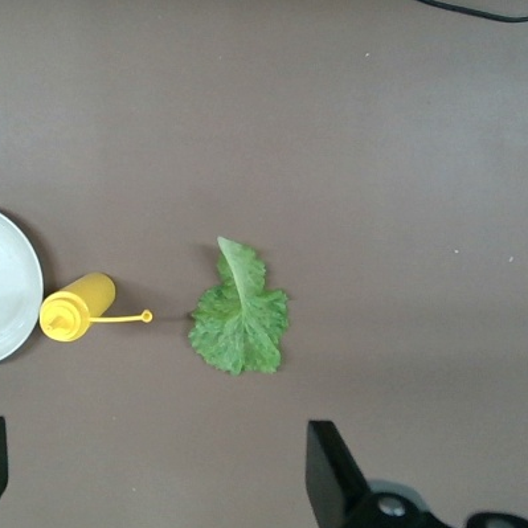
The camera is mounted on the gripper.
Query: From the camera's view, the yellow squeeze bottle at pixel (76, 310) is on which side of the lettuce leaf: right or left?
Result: left
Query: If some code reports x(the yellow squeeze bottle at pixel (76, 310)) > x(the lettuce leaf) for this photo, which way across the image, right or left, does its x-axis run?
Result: left
